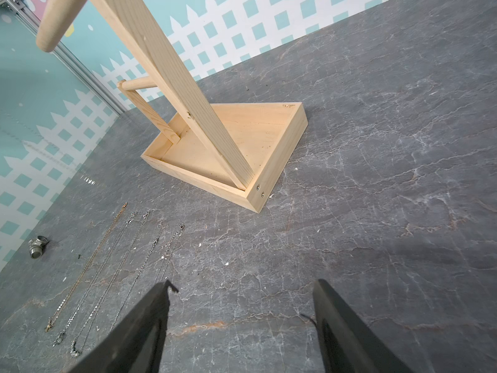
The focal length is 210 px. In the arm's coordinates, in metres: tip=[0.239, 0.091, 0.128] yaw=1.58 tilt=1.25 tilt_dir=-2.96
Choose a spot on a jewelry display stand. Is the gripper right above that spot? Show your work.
Jewelry display stand: at (225, 146)
Going straight down, the gripper lands at: (306, 340)
Error right in the image ≈ -0.028 m
Error up in the image ≈ 0.136 m
Image right, in the arm's axes = (cos(yaw), sin(yaw)) = (cos(1.58), sin(1.58)) = (-0.009, 1.000)
Image up, in the arm's axes = (-sin(yaw), cos(yaw)) = (-1.000, -0.009)
Move = error right × image right + error up × image up = -0.028 × (-0.009, 1.000) + 0.136 × (-1.000, -0.009) = (-0.136, -0.029) m
Target = tip + move = (0.239, 0.091) + (-0.136, -0.029) = (0.103, 0.062) m
Distance to move = √((-0.136)² + (-0.029)²) = 0.139 m
Lined up (within 0.02 m)? 0.139 ≥ 0.02, so no
